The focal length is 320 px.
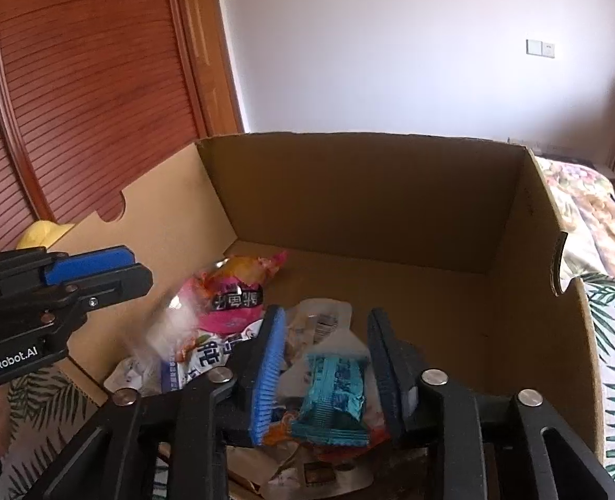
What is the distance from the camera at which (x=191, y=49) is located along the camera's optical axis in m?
0.96

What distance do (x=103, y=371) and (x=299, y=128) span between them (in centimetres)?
206.3

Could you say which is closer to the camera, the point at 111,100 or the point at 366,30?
the point at 111,100

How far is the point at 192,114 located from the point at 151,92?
0.685 feet

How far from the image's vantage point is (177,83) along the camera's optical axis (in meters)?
0.97

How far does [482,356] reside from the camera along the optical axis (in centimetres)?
19.6

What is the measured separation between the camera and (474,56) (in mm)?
1321

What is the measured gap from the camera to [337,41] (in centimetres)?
158.3

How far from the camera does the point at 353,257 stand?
0.30 metres

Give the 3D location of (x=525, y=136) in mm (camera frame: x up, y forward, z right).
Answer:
(642, 1455, 1251)

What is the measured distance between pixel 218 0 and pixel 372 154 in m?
2.17

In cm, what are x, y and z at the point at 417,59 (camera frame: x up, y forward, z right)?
(104.7, 147.5, 59.5)

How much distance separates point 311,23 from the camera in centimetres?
156.2

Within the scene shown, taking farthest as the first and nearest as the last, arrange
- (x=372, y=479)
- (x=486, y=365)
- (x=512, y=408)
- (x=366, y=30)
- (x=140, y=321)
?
(x=366, y=30) → (x=140, y=321) → (x=486, y=365) → (x=372, y=479) → (x=512, y=408)

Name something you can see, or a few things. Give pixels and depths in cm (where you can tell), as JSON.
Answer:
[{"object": "box", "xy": [360, 194], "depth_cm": 25.9}, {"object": "teal packet", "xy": [334, 395]}]

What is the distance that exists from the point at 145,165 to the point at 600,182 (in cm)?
153.8

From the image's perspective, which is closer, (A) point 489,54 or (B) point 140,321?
(B) point 140,321

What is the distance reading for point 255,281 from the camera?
0.26 meters
